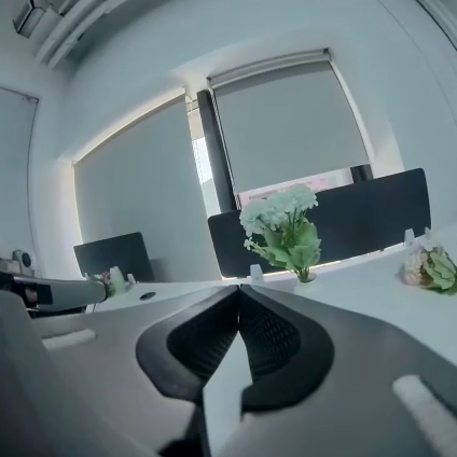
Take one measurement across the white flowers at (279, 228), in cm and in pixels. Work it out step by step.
Physical size: about 12.3 cm
Opposite edges: (277, 192), (283, 269)
Apparent size = sqrt((283 - 277)^2 + (269 - 192)^2) = 77 px
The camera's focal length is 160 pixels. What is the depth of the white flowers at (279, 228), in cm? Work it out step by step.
Distance = focal length * physical size / apparent size = 160 * 12.3 / 77 = 25.6 cm
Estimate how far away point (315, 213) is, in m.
0.477
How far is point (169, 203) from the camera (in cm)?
81.6
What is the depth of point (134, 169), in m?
0.864
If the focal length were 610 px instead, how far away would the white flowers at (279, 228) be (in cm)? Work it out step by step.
Distance = focal length * physical size / apparent size = 610 * 12.3 / 77 = 97.4 cm
